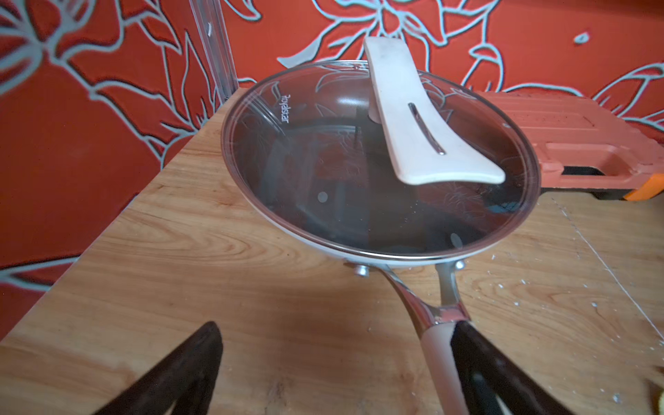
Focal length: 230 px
- Looking down the gripper's axis, how far ahead of the tips is the white handle seen at [436, 359]? Give it in centimeters. Digits only.
= 0.8
- left or right of the gripper, the white handle seen at [436, 359]?
= right
- In the gripper's own frame, where vertically is the white handle seen at [436, 359] compared with the gripper's line of pointing? Give it in centimeters.
= down: 3.2
